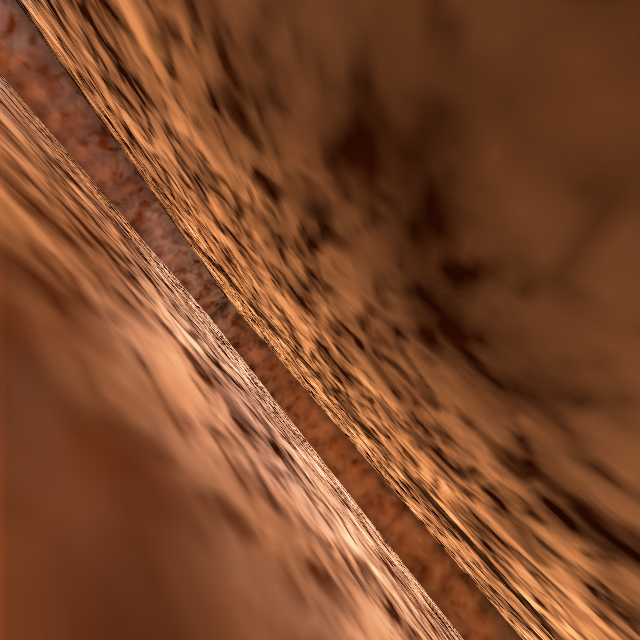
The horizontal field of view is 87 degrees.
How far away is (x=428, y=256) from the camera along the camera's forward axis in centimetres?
9.6

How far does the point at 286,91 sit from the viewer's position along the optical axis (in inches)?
3.88

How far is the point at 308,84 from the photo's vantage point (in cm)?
8.9

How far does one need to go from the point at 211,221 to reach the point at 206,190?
8.3 cm

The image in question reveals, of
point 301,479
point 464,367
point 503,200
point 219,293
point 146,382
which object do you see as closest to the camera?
point 503,200

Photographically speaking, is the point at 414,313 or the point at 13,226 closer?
the point at 13,226

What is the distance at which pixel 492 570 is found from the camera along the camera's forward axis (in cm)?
36.7

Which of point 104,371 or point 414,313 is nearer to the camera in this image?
point 104,371

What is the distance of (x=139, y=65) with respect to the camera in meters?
0.199

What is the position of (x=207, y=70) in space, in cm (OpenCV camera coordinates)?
(-4.4, -9.8, 13.1)

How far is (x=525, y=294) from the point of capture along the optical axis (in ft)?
0.250

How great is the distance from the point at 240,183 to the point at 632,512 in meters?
0.212

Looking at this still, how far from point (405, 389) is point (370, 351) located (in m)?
0.030

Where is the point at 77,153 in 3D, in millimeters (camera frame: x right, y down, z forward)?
(-446, -306, 617)

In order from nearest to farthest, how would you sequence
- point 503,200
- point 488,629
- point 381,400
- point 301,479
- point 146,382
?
point 503,200, point 146,382, point 301,479, point 381,400, point 488,629

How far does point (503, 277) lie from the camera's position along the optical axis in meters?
0.078

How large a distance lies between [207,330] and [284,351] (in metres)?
0.222

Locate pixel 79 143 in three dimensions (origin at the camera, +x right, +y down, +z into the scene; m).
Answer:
(-0.438, -0.321, 0.610)

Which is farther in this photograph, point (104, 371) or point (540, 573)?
point (540, 573)

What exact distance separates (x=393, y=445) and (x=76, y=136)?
0.734 meters

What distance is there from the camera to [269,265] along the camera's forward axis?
0.269m

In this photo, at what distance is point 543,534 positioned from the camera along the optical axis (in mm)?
167

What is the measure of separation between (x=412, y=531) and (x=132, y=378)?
2.590 ft
